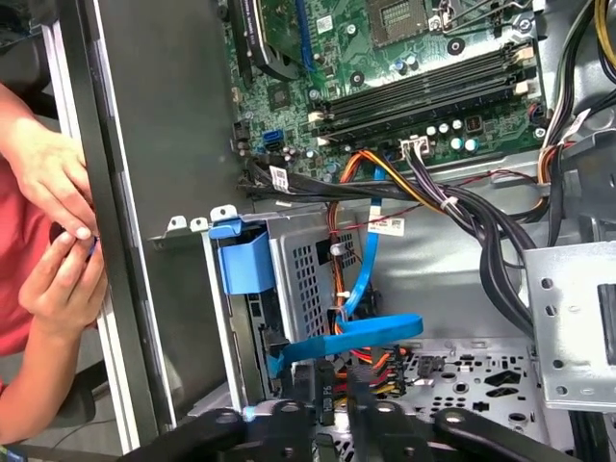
What's the camera depth reading for the spot at pixel (399, 317), in centimeters?
=> 18.5 centimeters
Which sits in front relative to the camera, the spot at pixel (537, 45) or the spot at pixel (559, 379)?
=> the spot at pixel (559, 379)
How far off is the spot at pixel (134, 158) from whoever took this picture, in centimeters?
=> 22.7 centimeters
Give the depth of the spot at pixel (455, 164) relative to the camera. (Unit: centimeters)
=> 28.2 centimeters
The spot at pixel (189, 67) — depth, in centimeters?
=> 30.5 centimeters
i need the depth for the spot at pixel (181, 44)
(Unit: centimeters)
=> 29.8 centimeters
Determine the distance from the spot at pixel (134, 158) to the spot at pixel (559, 379). (Unit: centimeters)
=> 23.7 centimeters
Compute the norm of the vector from the spot at pixel (181, 44) to the spot at pixel (399, 317). (Unit: centimeters)
=> 26.4 centimeters
